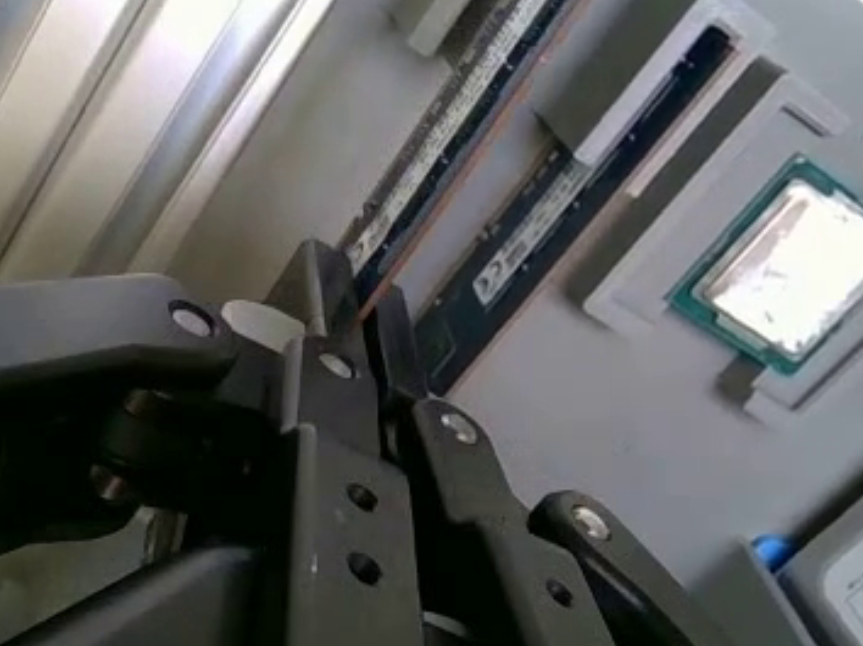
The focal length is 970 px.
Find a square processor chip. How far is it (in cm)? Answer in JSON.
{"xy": [805, 252], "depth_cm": 19.1}
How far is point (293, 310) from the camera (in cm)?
14.6
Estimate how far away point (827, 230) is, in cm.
18.8
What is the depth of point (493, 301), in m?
0.185
